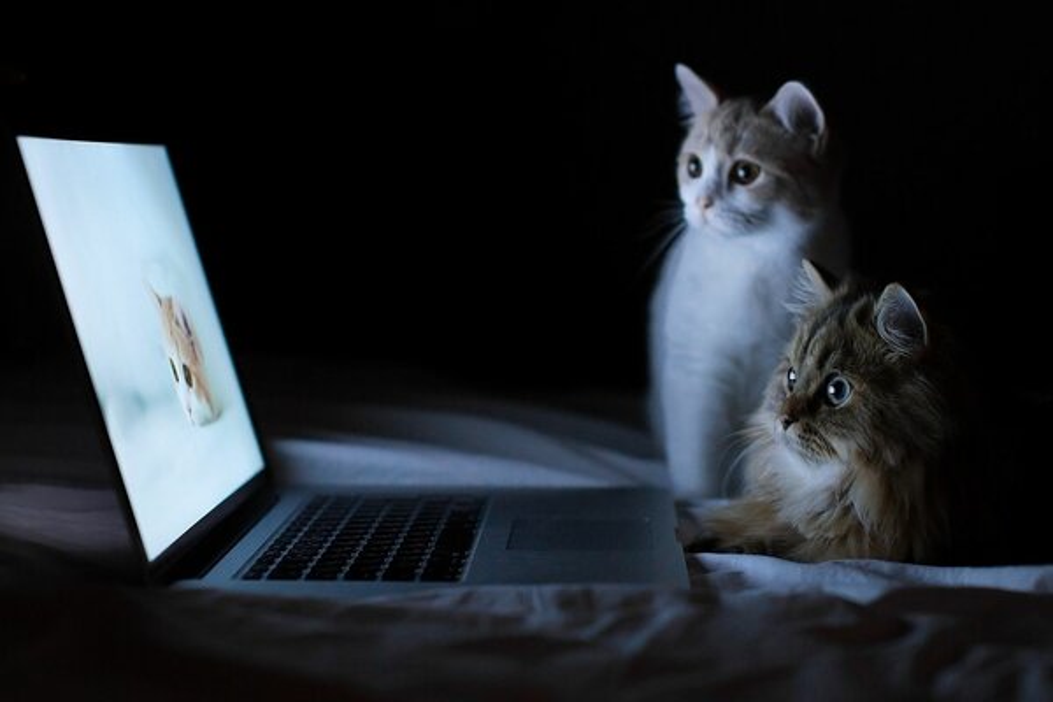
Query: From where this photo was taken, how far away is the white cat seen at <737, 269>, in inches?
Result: about 38.2 inches
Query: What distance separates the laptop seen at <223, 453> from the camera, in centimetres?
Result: about 87.0 centimetres
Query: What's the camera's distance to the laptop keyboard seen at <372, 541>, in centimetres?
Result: about 80.7 centimetres
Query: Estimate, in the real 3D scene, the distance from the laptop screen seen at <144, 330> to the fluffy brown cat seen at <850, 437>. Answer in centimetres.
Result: about 34.6 centimetres
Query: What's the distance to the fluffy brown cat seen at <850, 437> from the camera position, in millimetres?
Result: about 768 millimetres
